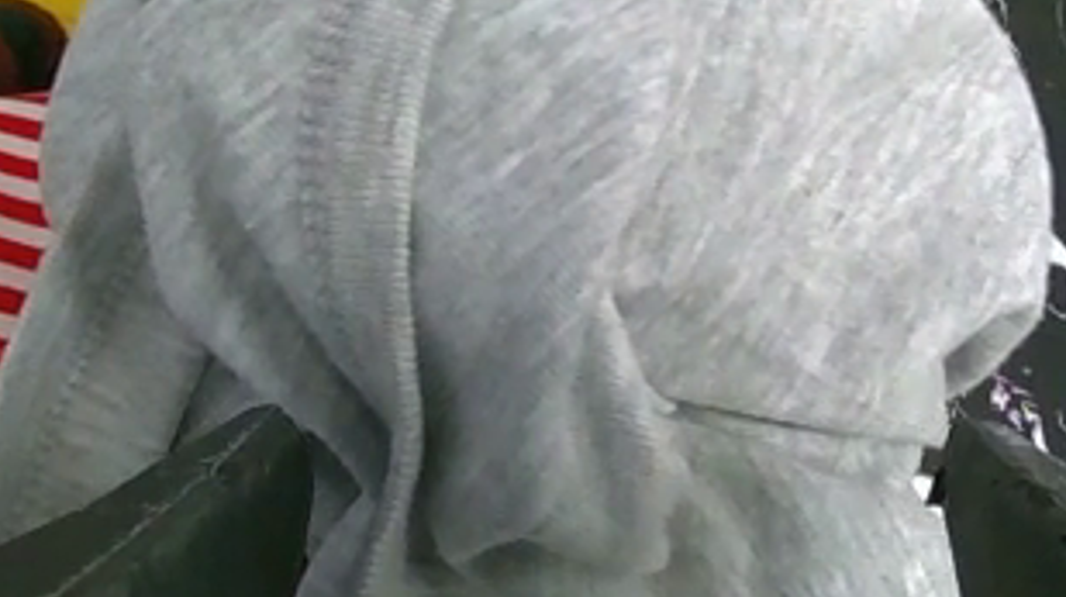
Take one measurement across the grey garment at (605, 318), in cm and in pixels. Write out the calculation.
Real size ≈ 12.4 cm
Endpoints: (44, 176), (943, 405)
Apparent size = √((943 − 44)² + (405 − 176)²) = 928 px
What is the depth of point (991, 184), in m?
0.19
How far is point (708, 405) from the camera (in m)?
0.17
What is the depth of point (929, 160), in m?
0.18
